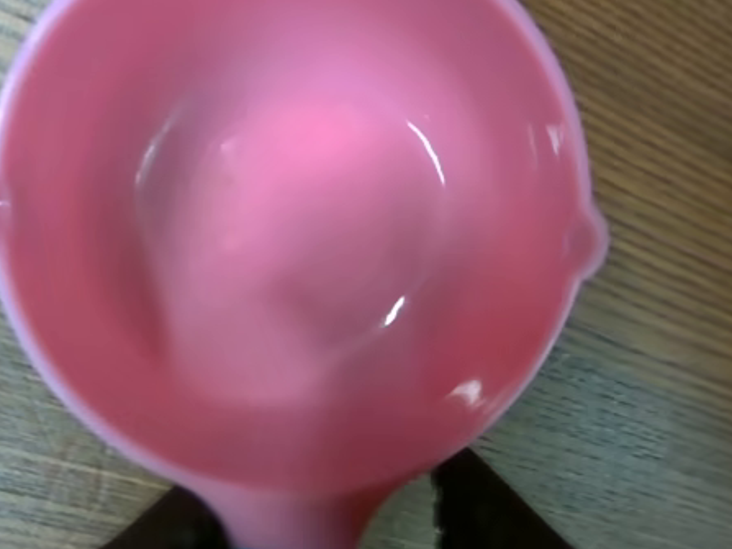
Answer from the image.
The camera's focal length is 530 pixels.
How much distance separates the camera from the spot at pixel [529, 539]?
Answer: 2.5in.
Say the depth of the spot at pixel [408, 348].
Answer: 3.9in.
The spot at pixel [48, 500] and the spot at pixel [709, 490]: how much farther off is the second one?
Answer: 1.2in.
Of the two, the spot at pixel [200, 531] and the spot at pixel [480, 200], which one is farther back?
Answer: The spot at pixel [480, 200].
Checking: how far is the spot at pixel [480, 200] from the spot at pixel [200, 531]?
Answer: 2.8in.
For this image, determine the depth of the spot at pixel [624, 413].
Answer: 4.7in.
